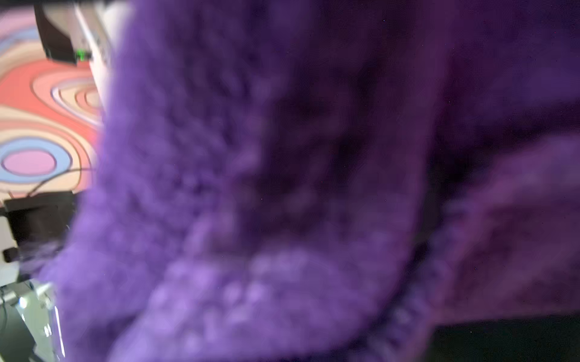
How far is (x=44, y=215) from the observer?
0.771 ft

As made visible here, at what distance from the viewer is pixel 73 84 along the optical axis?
43.4cm

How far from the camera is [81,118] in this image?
0.46 meters

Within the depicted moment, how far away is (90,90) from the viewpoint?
1.486 ft

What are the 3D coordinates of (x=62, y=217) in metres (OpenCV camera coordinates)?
(-0.268, 0.043, 0.248)

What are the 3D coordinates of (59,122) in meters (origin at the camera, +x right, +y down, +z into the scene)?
(-0.488, -0.120, 0.444)

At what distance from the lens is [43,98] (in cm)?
41.6

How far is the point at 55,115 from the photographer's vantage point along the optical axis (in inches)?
17.21

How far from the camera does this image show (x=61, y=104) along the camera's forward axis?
0.44 m

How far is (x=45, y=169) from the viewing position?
0.47 meters

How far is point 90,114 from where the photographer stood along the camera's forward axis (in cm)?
46.6

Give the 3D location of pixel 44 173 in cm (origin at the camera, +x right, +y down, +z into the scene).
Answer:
(-55.0, -1.7, 47.0)
